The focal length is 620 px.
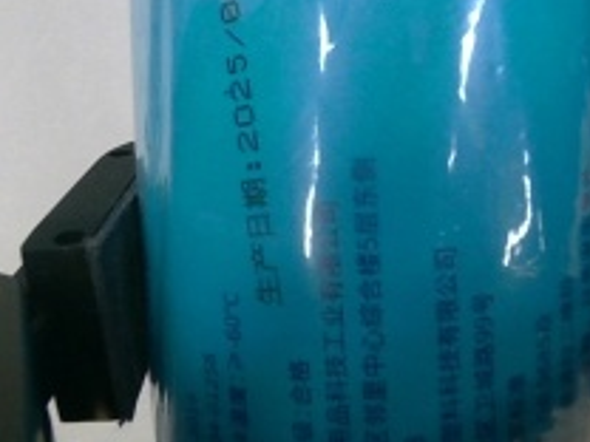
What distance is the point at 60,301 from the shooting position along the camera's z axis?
7.8cm

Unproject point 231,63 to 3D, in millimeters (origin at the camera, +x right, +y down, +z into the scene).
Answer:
(-7, -16, 63)

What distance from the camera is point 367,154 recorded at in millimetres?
61

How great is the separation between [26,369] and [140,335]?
1.00 inches

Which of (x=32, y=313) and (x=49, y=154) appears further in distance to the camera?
(x=49, y=154)

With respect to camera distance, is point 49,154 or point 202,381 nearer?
point 202,381

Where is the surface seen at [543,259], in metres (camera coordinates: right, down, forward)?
(0.027, 0.004, 0.066)

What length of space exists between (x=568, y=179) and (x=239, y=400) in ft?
0.144

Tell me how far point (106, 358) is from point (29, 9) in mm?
181

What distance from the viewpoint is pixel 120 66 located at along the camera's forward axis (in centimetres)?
21.9

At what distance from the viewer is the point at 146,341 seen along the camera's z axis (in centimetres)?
9.1

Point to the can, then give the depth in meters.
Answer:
(373, 196), 0.062 meters

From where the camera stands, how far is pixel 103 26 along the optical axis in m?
0.220

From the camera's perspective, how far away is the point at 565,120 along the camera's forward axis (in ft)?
0.213

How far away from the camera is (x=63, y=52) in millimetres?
219

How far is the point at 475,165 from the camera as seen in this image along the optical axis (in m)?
0.062
